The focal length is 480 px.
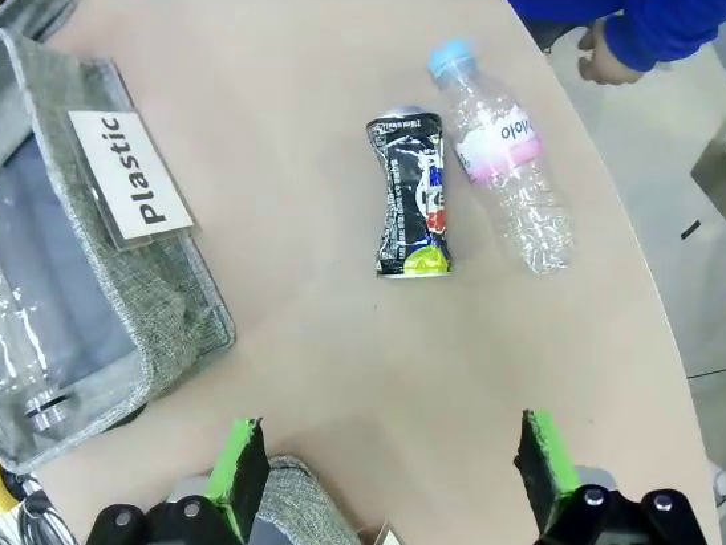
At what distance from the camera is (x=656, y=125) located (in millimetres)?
1152

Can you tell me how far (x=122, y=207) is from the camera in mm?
288

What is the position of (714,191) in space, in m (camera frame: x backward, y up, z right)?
(-1.149, 0.257, 1.055)

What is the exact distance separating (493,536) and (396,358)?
0.593ft

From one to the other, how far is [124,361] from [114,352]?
0.014 metres

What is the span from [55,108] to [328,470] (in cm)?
33.5

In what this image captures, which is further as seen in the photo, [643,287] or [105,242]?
[643,287]

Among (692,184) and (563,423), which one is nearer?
(563,423)

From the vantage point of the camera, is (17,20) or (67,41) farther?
(67,41)

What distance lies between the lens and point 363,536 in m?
0.358

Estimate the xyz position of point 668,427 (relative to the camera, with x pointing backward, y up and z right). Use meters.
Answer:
(-0.338, -0.133, 0.264)

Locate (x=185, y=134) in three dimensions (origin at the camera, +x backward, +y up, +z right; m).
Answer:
(-0.351, 0.110, -0.141)

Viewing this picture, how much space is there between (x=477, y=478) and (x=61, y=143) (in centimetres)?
38.5

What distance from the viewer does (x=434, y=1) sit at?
1.098 feet

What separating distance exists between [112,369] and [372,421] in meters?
0.214

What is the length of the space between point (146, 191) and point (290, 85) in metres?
0.133

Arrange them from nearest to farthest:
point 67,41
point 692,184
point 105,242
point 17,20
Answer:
point 105,242, point 17,20, point 67,41, point 692,184

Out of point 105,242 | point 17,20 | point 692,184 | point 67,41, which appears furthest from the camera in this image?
point 692,184

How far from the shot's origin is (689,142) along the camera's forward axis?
3.763ft

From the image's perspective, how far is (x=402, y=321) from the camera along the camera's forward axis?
347 mm

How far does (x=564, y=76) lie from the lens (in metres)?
1.163

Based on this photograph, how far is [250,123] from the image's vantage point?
0.348 metres

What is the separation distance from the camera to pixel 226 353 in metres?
0.357
